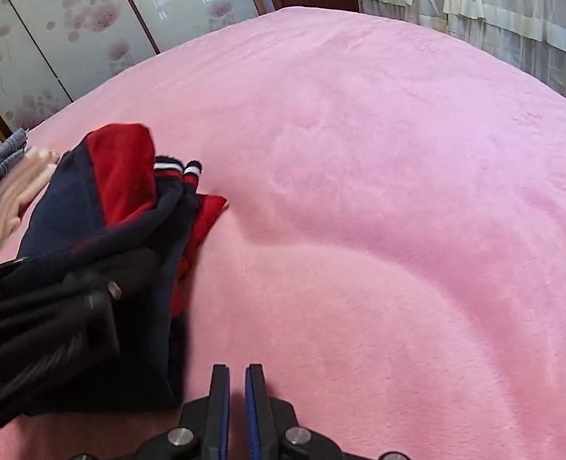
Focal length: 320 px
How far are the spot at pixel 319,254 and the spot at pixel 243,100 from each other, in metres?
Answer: 0.263
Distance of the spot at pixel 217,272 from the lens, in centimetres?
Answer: 17.3
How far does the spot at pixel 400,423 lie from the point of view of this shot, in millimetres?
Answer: 98
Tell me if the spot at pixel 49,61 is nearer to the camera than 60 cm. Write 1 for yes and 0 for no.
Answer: 0
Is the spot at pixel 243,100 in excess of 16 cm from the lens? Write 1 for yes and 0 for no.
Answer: 1
